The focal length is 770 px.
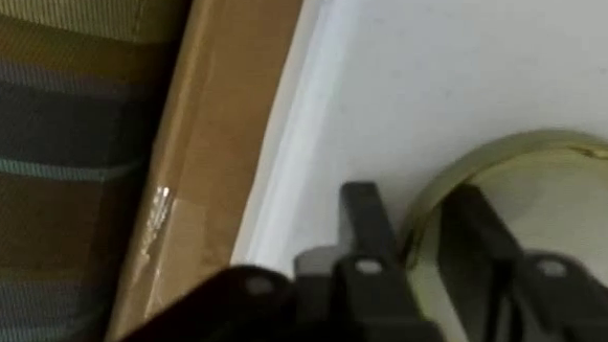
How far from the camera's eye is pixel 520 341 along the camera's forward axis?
13.0cm

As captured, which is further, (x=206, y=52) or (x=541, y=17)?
(x=206, y=52)

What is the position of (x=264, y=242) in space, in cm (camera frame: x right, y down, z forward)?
(-1.0, 1.7, 18.4)

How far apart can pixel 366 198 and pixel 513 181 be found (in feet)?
0.118

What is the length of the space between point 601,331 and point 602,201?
0.075 metres

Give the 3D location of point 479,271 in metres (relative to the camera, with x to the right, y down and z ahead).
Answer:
(0.033, 0.019, 0.147)

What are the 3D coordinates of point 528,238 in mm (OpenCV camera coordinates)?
(51, 15, 177)

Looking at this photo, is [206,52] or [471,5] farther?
[206,52]

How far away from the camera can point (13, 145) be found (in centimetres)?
21.7

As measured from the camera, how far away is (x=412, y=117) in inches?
6.92

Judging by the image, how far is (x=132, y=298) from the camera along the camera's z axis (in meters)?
0.235

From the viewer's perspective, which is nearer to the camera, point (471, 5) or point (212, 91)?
point (471, 5)

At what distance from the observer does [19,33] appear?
8.07 inches

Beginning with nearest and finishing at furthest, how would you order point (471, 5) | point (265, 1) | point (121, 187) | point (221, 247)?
1. point (471, 5)
2. point (265, 1)
3. point (221, 247)
4. point (121, 187)

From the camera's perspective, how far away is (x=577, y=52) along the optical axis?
6.76 inches

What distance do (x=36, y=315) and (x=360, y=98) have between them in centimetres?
13.4

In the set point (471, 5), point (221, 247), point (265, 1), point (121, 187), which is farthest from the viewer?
point (121, 187)

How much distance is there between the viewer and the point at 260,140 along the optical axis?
0.202 meters

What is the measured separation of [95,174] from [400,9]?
4.40 inches

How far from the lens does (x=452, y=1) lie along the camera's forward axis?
0.167 m

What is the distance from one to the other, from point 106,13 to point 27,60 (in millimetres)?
25

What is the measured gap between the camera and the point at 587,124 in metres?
0.175

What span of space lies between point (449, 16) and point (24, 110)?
4.76 inches
